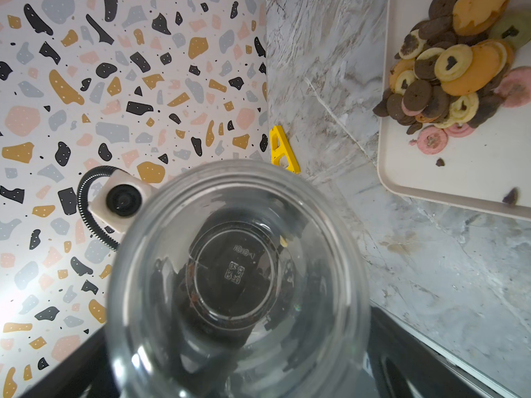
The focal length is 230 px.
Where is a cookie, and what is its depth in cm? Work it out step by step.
Location: (456, 71)
Edges: (442, 51), (464, 73)
Size in pixels = sqrt((464 - 442)**2 + (73 - 51)**2) = 31 px
Actual size ~ 3.0 cm
Distance = focal length * actual size / size in pixels = 230 * 3.0 / 31 = 22.3 cm
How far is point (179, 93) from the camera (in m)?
0.602
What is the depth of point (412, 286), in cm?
32.3
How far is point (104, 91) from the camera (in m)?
0.535
